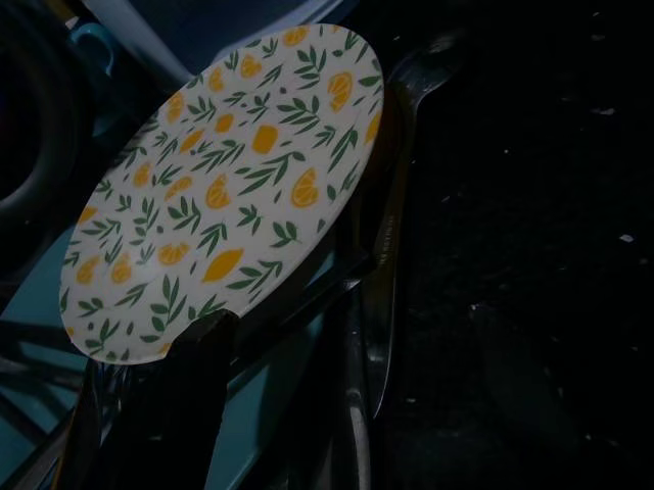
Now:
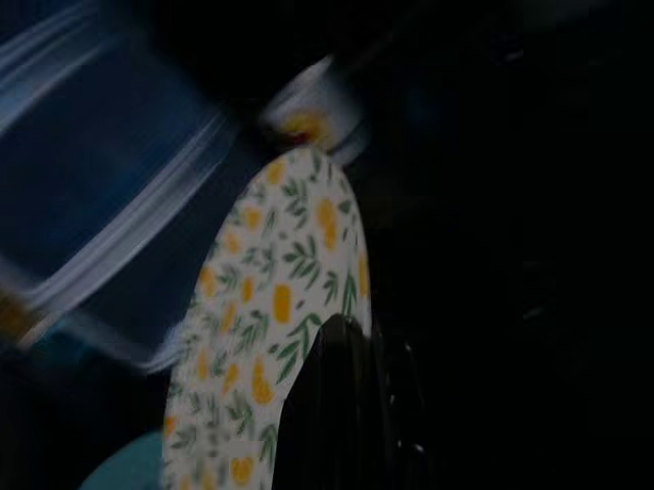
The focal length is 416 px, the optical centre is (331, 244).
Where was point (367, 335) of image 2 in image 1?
on the gripper
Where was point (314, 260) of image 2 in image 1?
moved
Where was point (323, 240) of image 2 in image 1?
moved
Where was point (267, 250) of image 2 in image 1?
moved
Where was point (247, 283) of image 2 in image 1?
moved
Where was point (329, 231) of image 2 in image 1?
moved
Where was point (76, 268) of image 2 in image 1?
out of view
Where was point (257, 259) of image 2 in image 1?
moved
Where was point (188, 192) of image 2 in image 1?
out of view
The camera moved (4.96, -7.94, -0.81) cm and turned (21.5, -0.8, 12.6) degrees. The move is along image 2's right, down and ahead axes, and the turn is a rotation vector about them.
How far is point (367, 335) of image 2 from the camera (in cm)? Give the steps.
In image 1: it moves with the camera, so can't triangulate
Depth ~ 8.5 cm
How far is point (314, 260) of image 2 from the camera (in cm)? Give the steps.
In image 1: it moved, so can't triangulate
Depth ~ 15.5 cm
